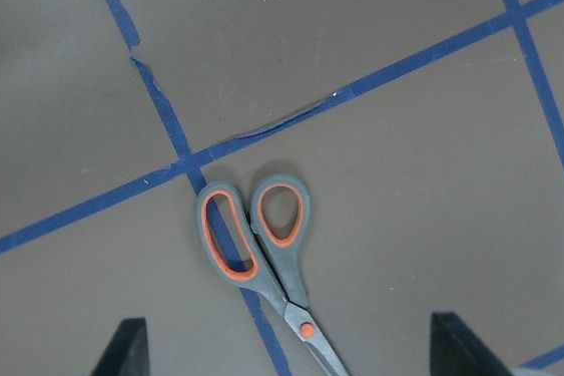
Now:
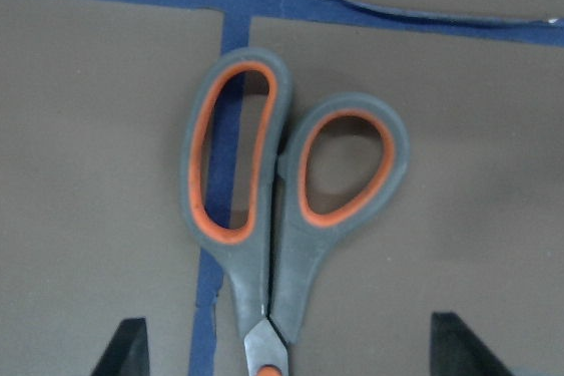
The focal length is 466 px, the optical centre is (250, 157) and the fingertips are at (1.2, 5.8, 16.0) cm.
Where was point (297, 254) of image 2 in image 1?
[284, 264]
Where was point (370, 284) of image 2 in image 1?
[327, 256]
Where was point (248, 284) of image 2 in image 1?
[271, 291]
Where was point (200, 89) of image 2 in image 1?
[196, 217]
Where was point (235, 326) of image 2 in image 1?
[276, 315]
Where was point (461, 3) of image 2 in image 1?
[290, 108]
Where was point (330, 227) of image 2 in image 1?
[292, 242]
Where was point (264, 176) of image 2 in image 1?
[249, 238]
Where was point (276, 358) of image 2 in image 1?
[305, 318]
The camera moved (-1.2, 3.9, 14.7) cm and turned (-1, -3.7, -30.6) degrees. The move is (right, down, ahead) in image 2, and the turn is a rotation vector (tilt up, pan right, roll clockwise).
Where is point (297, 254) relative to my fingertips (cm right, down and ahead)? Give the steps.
In image 1: (284, 264)
Lens distortion: small
Without the rotation = (284, 264) rotated by (1, 3.7, 30.6) degrees = (256, 266)
Parallax in x = 256 - 297 = -41 px
Pixels from centre = 256 - 250 = 6 px
Depth = (focal length * move right - pixels from centre * move ahead) / parallax = (466 * (-1.2) - 6 * 14.7) / (-41) = (-559.2 - 88.2) / (-41) = -647.4 / (-41) = 15.8 cm
Right of the camera = (x - centre x) * depth / focal length = (297 - 250) * 15.8 / 466 = 1.6 cm
Down from the camera = (y - centre y) * depth / focal length = (254 - 157) * 15.8 / 466 = 3.3 cm
From the fingertips = (right, down, depth) - fingertips = (1.6, 3.3, 15.8) - (1.2, 5.8, 16.0) = (0.4, -2.5, -0.2) cm
Between the fingers? no
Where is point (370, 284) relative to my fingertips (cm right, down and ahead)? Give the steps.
In image 1: (327, 256)
Lens distortion: small
Without the rotation = (327, 256) rotated by (1, 3.7, 30.6) degrees = (297, 282)
Parallax in x = 297 - 370 = -73 px
Pixels from centre = 297 - 250 = 47 px
Depth = (focal length * move right - pixels from centre * move ahead) / parallax = (466 * (-1.2) - 47 * 14.7) / (-73) = (-559.2 - 690.9) / (-73) = -1250.1 / (-73) = 17.1 cm
Right of the camera = (x - centre x) * depth / focal length = (370 - 250) * 17.1 / 466 = 4.4 cm
Down from the camera = (y - centre y) * depth / focal length = (284 - 157) * 17.1 / 466 = 4.7 cm
From the fingertips = (right, down, depth) - fingertips = (4.4, 4.7, 17.1) - (1.2, 5.8, 16.0) = (3.2, -1.1, 1.1) cm
Between the fingers? maybe
